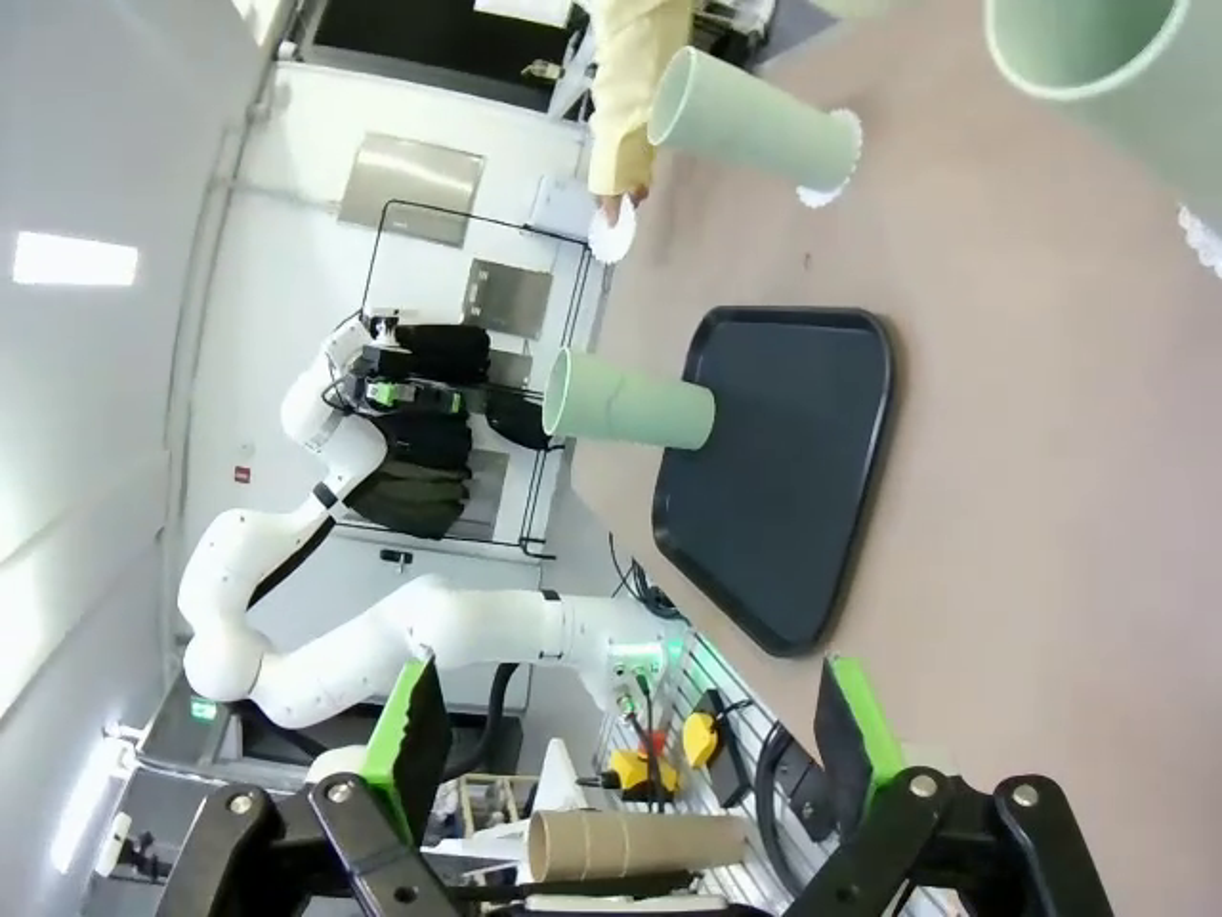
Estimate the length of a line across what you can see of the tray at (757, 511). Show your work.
Physical span ~ 26.1 cm
Edges: (733, 617), (808, 311)
Span in the image = sqrt((808 - 733)**2 + (617 - 311)**2) = 315 px
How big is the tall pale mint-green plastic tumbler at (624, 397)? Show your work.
Physical span ~ 16.8 cm
Edges: (546, 390), (713, 407)
Span in the image = sqrt((713 - 546)**2 + (407 - 390)**2) = 168 px
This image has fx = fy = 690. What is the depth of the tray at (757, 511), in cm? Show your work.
Distance from the camera = focal length * physical span / span in the image = 690 * 26.1 / 315 = 57.2 cm
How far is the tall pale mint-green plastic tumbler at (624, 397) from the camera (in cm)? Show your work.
Distance from the camera = focal length * physical span / span in the image = 690 * 16.8 / 168 = 69.0 cm
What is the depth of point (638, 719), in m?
0.978
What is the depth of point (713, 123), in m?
0.464
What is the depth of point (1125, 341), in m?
0.268
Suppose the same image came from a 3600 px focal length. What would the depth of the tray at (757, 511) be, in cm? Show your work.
Distance from the camera = focal length * physical span / span in the image = 3600 * 26.1 / 315 = 298.3 cm
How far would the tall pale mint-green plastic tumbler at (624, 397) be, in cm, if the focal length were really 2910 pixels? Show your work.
Distance from the camera = focal length * physical span / span in the image = 2910 * 16.8 / 168 = 291.0 cm
